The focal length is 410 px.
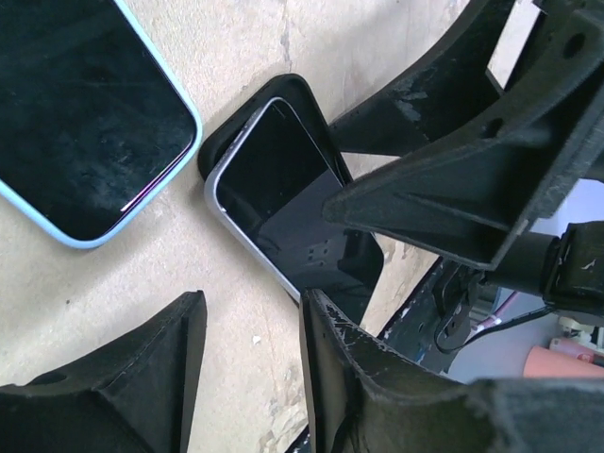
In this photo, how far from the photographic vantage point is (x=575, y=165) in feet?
0.48

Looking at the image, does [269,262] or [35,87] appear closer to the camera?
[35,87]

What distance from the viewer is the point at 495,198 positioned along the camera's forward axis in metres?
0.17

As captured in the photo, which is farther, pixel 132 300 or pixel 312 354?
pixel 132 300

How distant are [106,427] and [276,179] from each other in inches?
6.17

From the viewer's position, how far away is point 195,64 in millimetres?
176

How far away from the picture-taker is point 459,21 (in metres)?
0.21

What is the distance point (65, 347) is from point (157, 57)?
121 mm

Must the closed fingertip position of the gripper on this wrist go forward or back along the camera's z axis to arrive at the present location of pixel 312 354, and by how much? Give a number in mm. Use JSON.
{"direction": "back", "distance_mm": 33}

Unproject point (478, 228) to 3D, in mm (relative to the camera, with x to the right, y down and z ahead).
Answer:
(79, 1, 186)

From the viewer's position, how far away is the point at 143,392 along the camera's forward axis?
75 mm

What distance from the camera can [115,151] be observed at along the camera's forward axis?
5.78 inches

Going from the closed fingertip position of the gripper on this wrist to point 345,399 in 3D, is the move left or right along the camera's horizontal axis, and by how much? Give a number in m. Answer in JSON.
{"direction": "right", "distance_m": 0.025}

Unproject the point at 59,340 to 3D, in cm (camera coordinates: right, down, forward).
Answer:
(-9.7, 4.5, 15.4)

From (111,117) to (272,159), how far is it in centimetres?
7.9

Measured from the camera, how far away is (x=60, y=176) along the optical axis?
0.442 feet

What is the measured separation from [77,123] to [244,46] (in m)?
0.09

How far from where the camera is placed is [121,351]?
85 millimetres

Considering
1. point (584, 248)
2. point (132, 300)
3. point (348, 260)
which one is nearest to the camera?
point (132, 300)

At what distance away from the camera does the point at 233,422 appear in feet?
0.77

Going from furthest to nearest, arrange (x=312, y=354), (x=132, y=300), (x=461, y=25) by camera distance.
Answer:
(x=461, y=25)
(x=132, y=300)
(x=312, y=354)

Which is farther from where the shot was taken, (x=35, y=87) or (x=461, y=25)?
(x=461, y=25)

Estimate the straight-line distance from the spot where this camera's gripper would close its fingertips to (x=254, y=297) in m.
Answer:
0.08

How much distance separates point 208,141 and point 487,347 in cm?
48.2

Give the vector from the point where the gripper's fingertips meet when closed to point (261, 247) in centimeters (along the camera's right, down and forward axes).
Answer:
(-0.3, -1.6, 5.9)

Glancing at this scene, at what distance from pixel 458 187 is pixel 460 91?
7.1cm

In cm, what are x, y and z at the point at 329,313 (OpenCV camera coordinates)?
(0.8, 2.5, 11.5)
